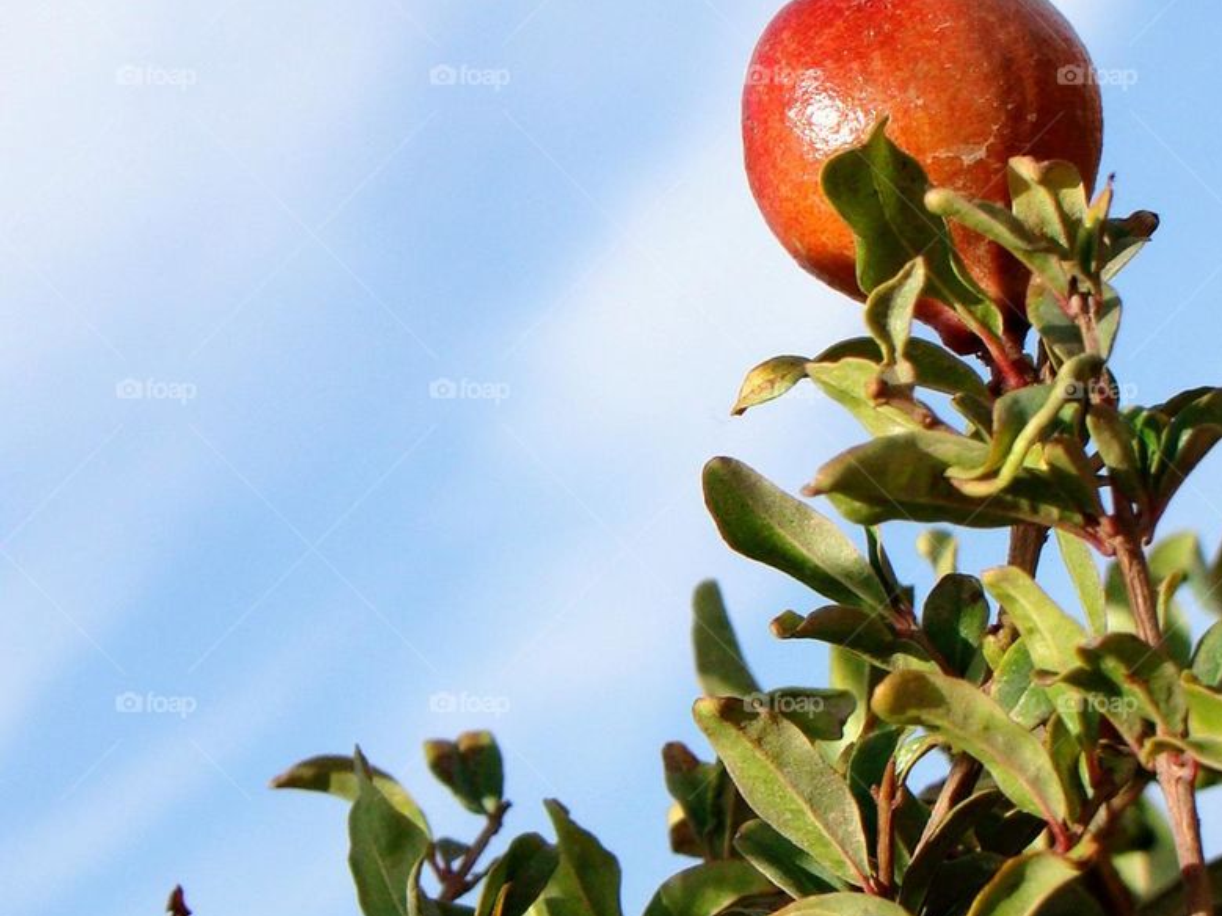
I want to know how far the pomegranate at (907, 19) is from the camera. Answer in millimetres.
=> 433 millimetres
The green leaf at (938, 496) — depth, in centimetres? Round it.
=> 39 centimetres
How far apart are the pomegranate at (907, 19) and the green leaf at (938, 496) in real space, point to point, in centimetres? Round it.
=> 8 centimetres
